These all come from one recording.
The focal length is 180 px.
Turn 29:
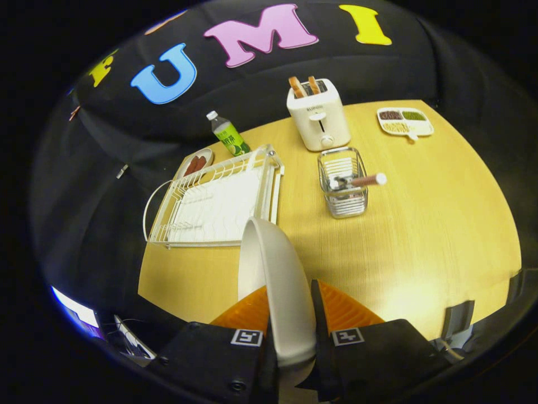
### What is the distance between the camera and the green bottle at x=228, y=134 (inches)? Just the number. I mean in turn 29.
19.6

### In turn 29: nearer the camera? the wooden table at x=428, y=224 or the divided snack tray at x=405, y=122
wooden table

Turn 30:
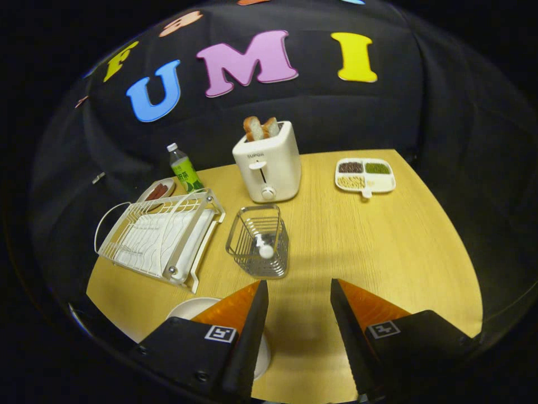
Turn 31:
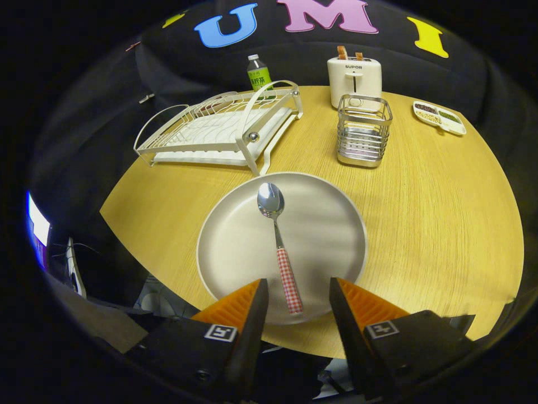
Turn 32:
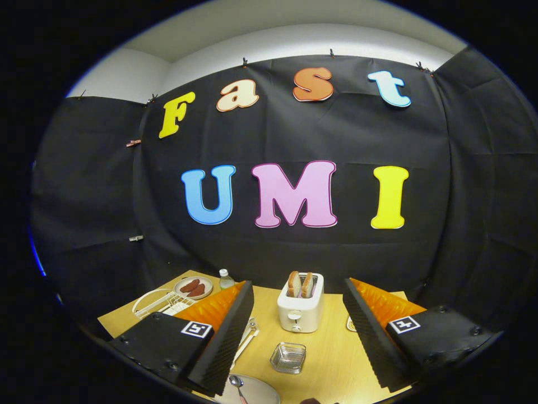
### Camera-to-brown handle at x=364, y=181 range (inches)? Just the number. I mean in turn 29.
8.9

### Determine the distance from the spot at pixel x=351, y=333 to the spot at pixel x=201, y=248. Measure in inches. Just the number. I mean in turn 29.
18.5

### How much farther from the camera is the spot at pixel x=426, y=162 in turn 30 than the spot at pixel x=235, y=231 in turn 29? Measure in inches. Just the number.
6.8

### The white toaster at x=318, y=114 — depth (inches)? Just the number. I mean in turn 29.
13.5

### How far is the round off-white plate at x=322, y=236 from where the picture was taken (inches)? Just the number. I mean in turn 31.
7.9

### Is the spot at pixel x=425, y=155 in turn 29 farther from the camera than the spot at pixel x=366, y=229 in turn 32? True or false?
false

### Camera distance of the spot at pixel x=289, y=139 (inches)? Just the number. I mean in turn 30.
15.9

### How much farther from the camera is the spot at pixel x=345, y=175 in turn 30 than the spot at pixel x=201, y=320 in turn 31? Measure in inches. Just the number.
14.2

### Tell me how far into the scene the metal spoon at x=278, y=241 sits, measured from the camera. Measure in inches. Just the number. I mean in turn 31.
8.3

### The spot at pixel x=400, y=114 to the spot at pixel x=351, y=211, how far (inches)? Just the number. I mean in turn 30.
22.7

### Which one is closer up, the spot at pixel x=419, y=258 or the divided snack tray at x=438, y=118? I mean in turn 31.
spot at pixel x=419, y=258

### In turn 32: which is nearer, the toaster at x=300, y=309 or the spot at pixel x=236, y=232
toaster at x=300, y=309

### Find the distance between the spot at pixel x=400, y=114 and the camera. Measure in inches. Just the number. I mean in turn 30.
20.4

